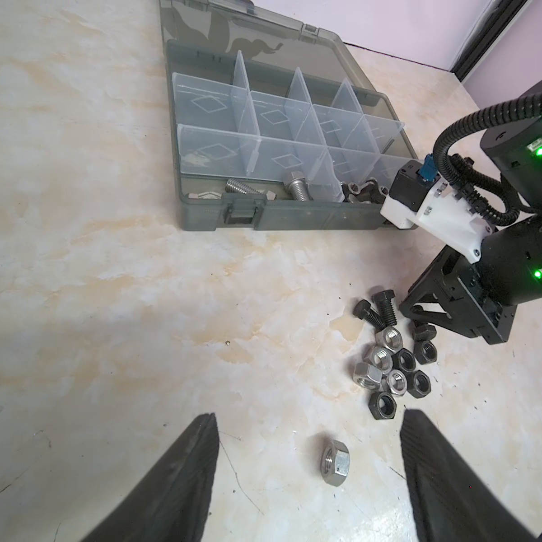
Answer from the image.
- Suppose a hand presses on the camera-view left side of the black screw @ (364, 313) and shoves it sideways; will the black screw @ (364, 313) go away from the gripper or toward the gripper?
- Away from the gripper
- To get the black screw @ (364, 313) more centred, should the arm rotate the camera a bit right?
- Yes
